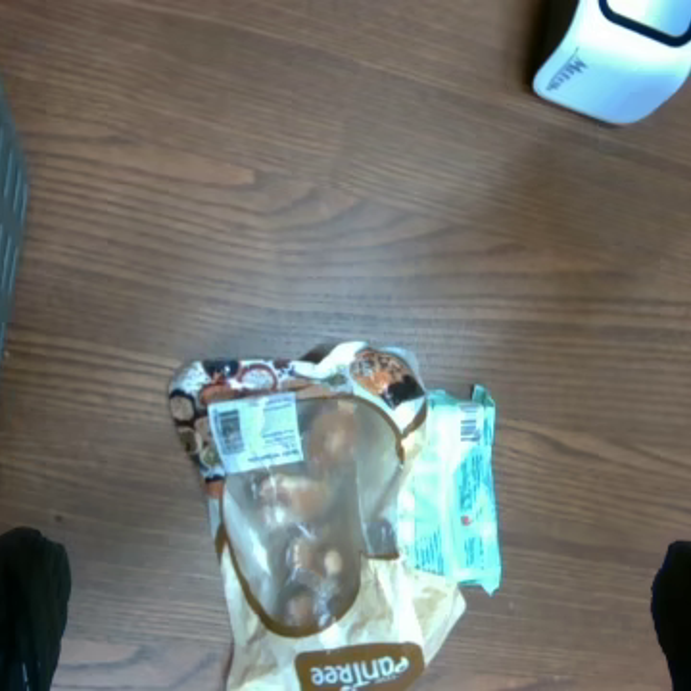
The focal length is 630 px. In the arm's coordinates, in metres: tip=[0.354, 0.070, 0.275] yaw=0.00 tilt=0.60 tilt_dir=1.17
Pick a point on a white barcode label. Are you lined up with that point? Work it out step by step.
White barcode label: pixel (252, 423)
Where the gripper would land, going straight down: (232, 450)
Offset right in the picture ≈ 0.010 m
Offset up in the picture ≈ 0.015 m
Picture right, in the arm's axes = (cos(yaw), sin(yaw)) = (cos(0.00), sin(0.00)) = (1.000, 0.000)
Picture up, in the arm's axes = (-sin(yaw), cos(yaw)) = (0.000, 1.000)
Move = offset right × picture right + offset up × picture up = 0.010 × (1.000, 0.000) + 0.015 × (0.000, 1.000) = (0.010, 0.015) m
Target = tip + move = (0.354, 0.070) + (0.010, 0.015) = (0.364, 0.085) m
Length of the move = √(0.010² + 0.015²) = 0.018 m
Lined up (within 0.02 m)? 0.018 < 0.02, so yes
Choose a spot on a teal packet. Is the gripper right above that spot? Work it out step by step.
Teal packet: pixel (450, 509)
Where the gripper would land, going straight down: (232, 450)
Offset right in the picture ≈ 0.129 m
Offset up in the picture ≈ -0.037 m
Picture right, in the arm's axes = (cos(yaw), sin(yaw)) = (cos(0.00), sin(0.00)) = (1.000, 0.000)
Picture up, in the arm's axes = (-sin(yaw), cos(yaw)) = (0.000, 1.000)
Move = offset right × picture right + offset up × picture up = 0.129 × (1.000, 0.000) + (-0.037) × (0.000, 1.000) = (0.129, -0.037) m
Target = tip + move = (0.354, 0.070) + (0.129, -0.037) = (0.483, 0.033) m
Length of the move = √(0.129² + (-0.037)²) = 0.134 m
Lined up (within 0.02 m)? 0.134 ≥ 0.02, so no
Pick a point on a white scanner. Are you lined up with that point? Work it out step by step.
White scanner: pixel (619, 64)
Where the gripper would land, going straight down: (232, 450)
Offset right in the picture ≈ 0.229 m
Offset up in the picture ≈ 0.239 m
Picture right, in the arm's axes = (cos(yaw), sin(yaw)) = (cos(0.00), sin(0.00)) = (1.000, 0.000)
Picture up, in the arm's axes = (-sin(yaw), cos(yaw)) = (0.000, 1.000)
Move = offset right × picture right + offset up × picture up = 0.229 × (1.000, 0.000) + 0.239 × (0.000, 1.000) = (0.229, 0.239) m
Target = tip + move = (0.354, 0.070) + (0.229, 0.239) = (0.583, 0.309) m
Length of the move = √(0.229² + 0.239²) = 0.331 m
Lined up (within 0.02 m)? 0.331 ≥ 0.02, so no
